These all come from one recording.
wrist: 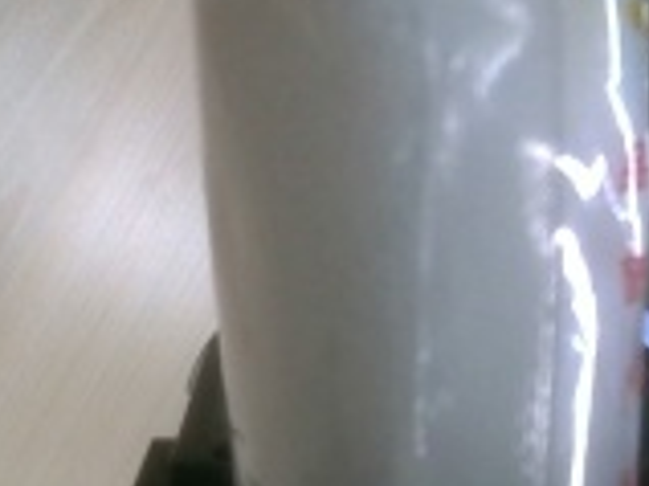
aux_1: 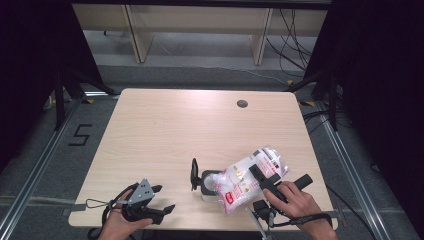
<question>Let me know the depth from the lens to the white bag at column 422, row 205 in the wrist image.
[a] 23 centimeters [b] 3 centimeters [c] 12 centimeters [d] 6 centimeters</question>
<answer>[d] 6 centimeters</answer>
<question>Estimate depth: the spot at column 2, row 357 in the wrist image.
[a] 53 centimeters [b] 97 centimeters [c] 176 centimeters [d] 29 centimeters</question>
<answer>[d] 29 centimeters</answer>
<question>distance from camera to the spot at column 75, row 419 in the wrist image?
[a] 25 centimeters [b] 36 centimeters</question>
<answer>[b] 36 centimeters</answer>
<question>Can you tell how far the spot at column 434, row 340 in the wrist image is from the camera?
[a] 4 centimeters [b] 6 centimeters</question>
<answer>[b] 6 centimeters</answer>
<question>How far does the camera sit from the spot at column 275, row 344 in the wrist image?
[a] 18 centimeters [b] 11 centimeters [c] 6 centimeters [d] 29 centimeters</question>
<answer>[c] 6 centimeters</answer>
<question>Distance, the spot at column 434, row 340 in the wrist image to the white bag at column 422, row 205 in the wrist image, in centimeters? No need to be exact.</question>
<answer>1 centimeter.</answer>
